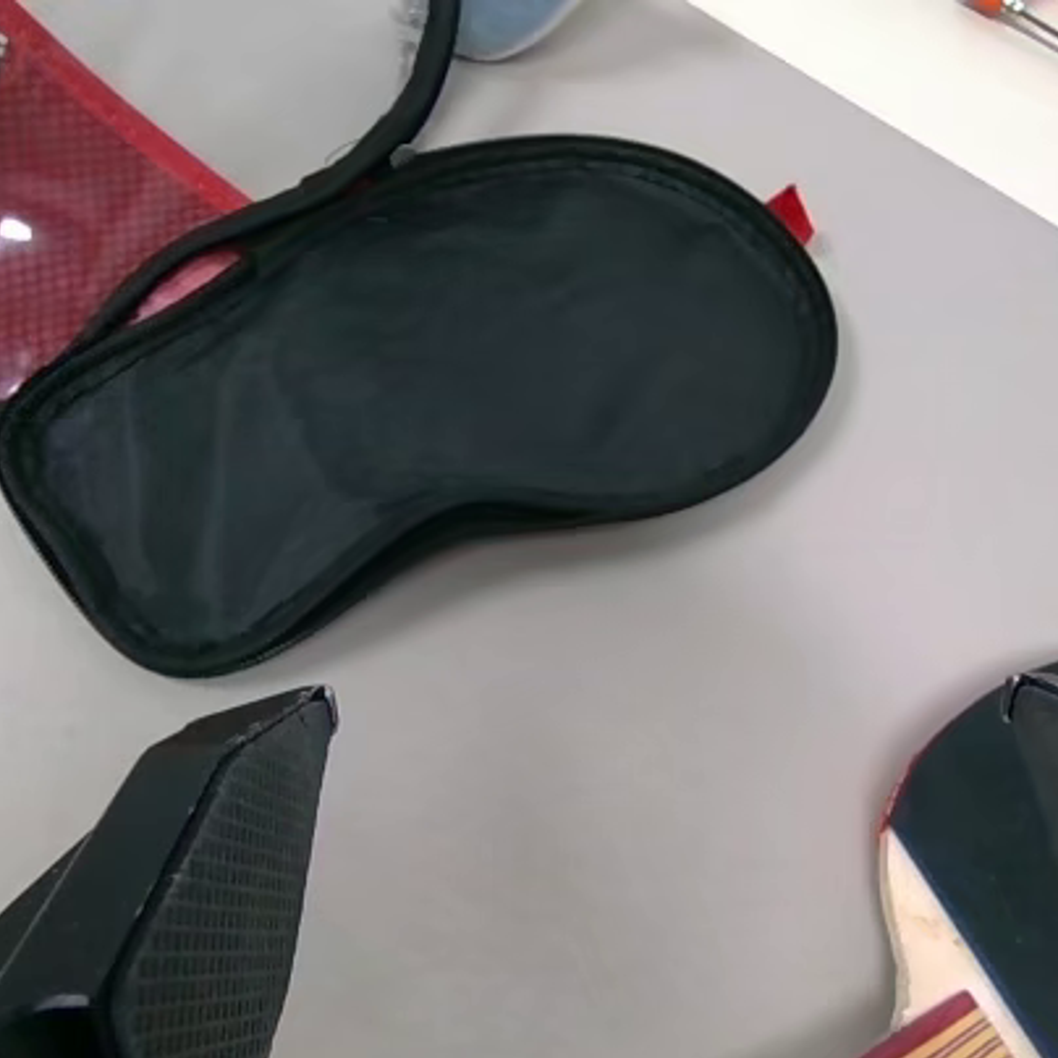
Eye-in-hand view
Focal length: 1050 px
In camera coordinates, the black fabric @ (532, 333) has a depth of 349 mm.
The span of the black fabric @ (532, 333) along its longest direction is 267 mm.
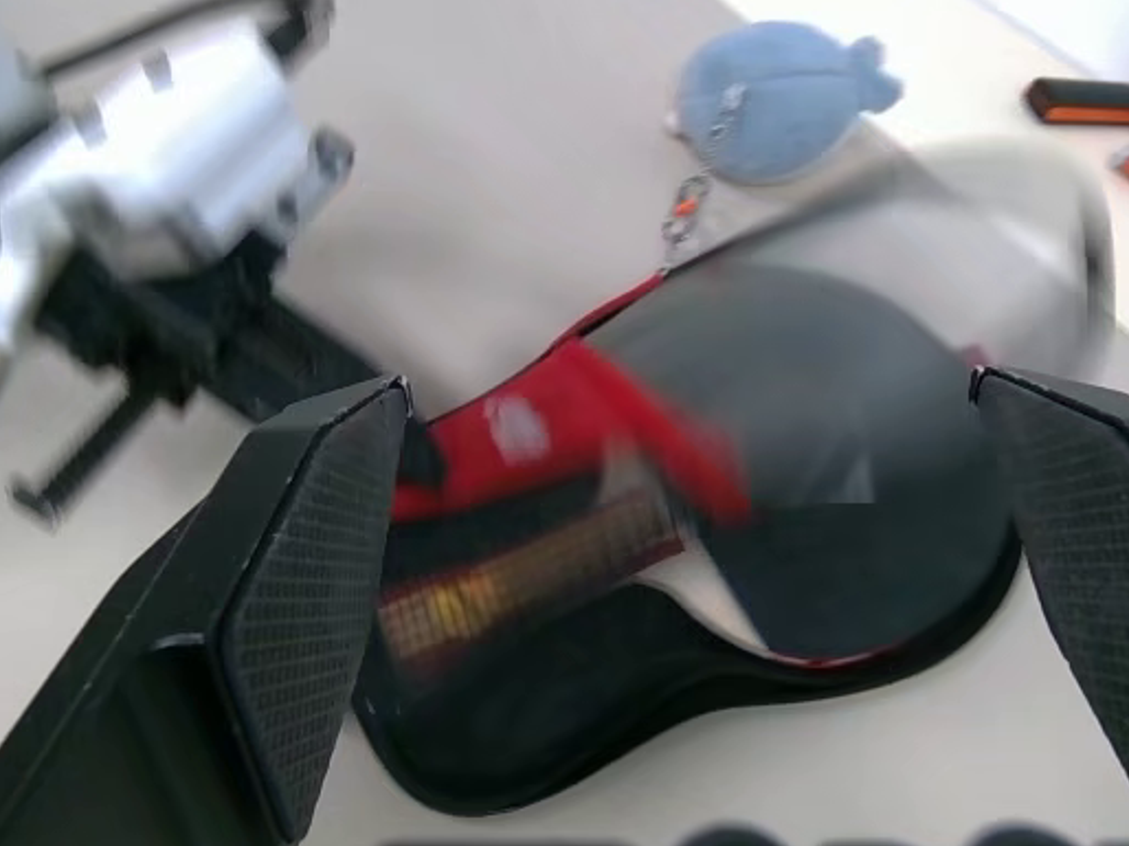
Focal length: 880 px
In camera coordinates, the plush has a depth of 409 mm.
